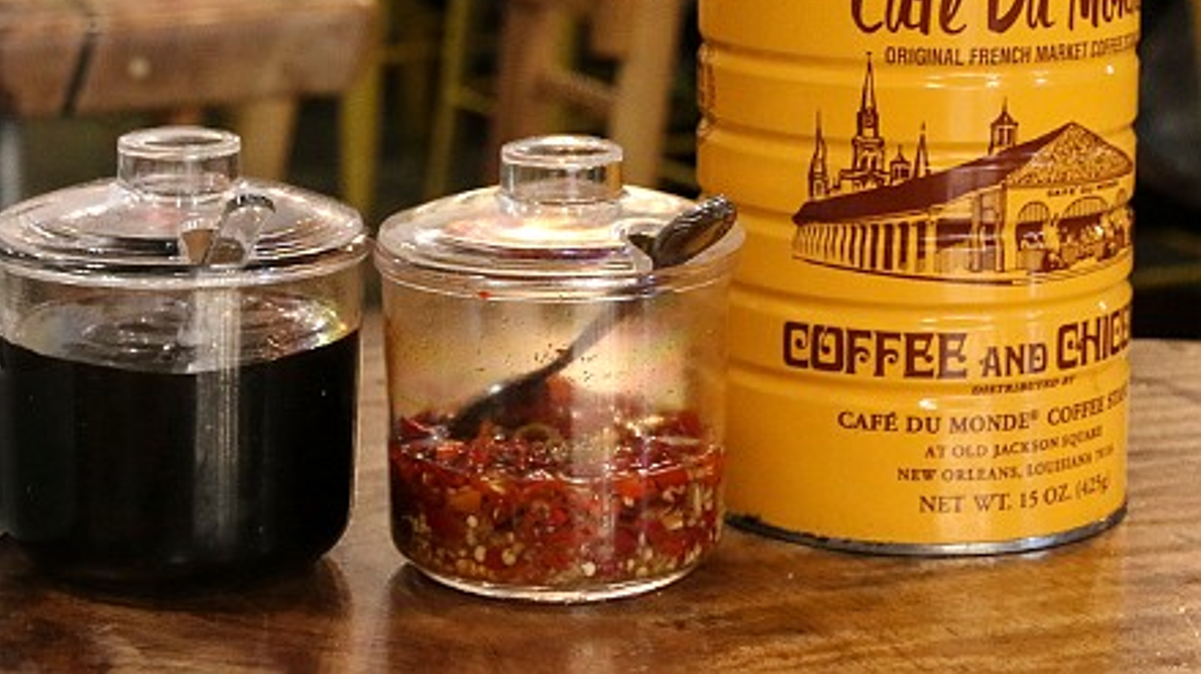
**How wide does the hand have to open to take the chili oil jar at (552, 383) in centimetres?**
approx. 7.5 cm

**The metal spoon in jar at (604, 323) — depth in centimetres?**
approx. 91.0 cm

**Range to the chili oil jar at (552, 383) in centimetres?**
approx. 91.2 cm

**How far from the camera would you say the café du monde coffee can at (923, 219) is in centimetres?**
approx. 91.7 cm

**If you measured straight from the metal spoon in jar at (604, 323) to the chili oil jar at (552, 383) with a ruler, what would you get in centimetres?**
approx. 1.8 cm

